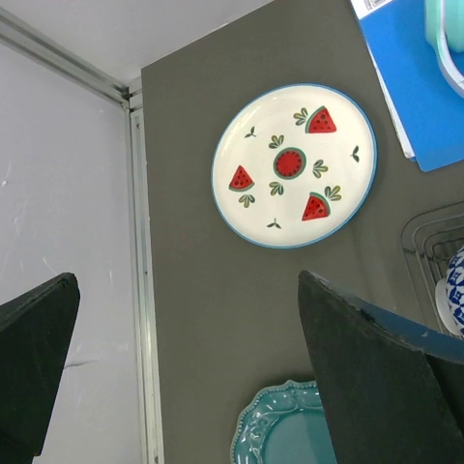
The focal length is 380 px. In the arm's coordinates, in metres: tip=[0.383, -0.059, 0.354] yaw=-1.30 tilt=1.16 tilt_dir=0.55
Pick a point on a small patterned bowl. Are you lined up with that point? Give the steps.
Small patterned bowl: at (461, 294)
Spot straight below the gripper: (350, 300)
Offset right in the image ≈ 0.098 m
Offset up in the image ≈ 0.000 m
Image right, in the arm's axes = (cos(yaw), sin(yaw)) = (cos(-1.30), sin(-1.30)) = (0.267, -0.964)
Image up, in the arm's axes = (-sin(yaw), cos(yaw)) = (0.964, 0.267)
Move = offset right × image right + offset up × image up = 0.098 × (0.267, -0.964) + 0.000 × (0.964, 0.267) = (0.026, -0.094) m
New position = tip + move = (0.383, -0.059) + (0.026, -0.094) = (0.409, -0.153) m
Distance to move = √(0.026² + (-0.094)²) = 0.098 m
Lined up (within 0.02 m)? 0.098 ≥ 0.02, so no
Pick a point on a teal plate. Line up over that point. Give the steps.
Teal plate: at (282, 425)
Spot straight below the gripper: (350, 300)
Offset right in the image ≈ -0.086 m
Offset up in the image ≈ -0.143 m
Image right, in the arm's axes = (cos(yaw), sin(yaw)) = (cos(-1.30), sin(-1.30)) = (0.267, -0.964)
Image up, in the arm's axes = (-sin(yaw), cos(yaw)) = (0.964, 0.267)
Move = offset right × image right + offset up × image up = -0.086 × (0.267, -0.964) + (-0.143) × (0.964, 0.267) = (-0.161, 0.045) m
New position = tip + move = (0.383, -0.059) + (-0.161, 0.045) = (0.222, -0.014) m
Distance to move = √((-0.161)² + 0.045²) = 0.167 m
Lined up to begin with (within 0.02 m)? 0.167 ≥ 0.02, so no
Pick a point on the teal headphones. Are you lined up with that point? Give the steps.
Teal headphones: at (456, 23)
Spot straight below the gripper: (350, 300)
Offset right in the image ≈ 0.126 m
Offset up in the image ≈ 0.243 m
Image right, in the arm's axes = (cos(yaw), sin(yaw)) = (cos(-1.30), sin(-1.30)) = (0.267, -0.964)
Image up, in the arm's axes = (-sin(yaw), cos(yaw)) = (0.964, 0.267)
Move = offset right × image right + offset up × image up = 0.126 × (0.267, -0.964) + 0.243 × (0.964, 0.267) = (0.268, -0.057) m
New position = tip + move = (0.383, -0.059) + (0.268, -0.057) = (0.651, -0.116) m
Distance to move = √(0.268² + (-0.057)²) = 0.274 m
Lined up (within 0.02 m)? 0.274 ≥ 0.02, so no
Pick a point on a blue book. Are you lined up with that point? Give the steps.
Blue book: at (442, 130)
Spot straight below the gripper: (350, 300)
Offset right in the image ≈ 0.107 m
Offset up in the image ≈ 0.171 m
Image right, in the arm's axes = (cos(yaw), sin(yaw)) = (cos(-1.30), sin(-1.30)) = (0.267, -0.964)
Image up, in the arm's axes = (-sin(yaw), cos(yaw)) = (0.964, 0.267)
Move = offset right × image right + offset up × image up = 0.107 × (0.267, -0.964) + 0.171 × (0.964, 0.267) = (0.193, -0.057) m
New position = tip + move = (0.383, -0.059) + (0.193, -0.057) = (0.576, -0.116) m
Distance to move = √(0.193² + (-0.057)²) = 0.201 m
Lined up (within 0.02 m)? 0.201 ≥ 0.02, so no
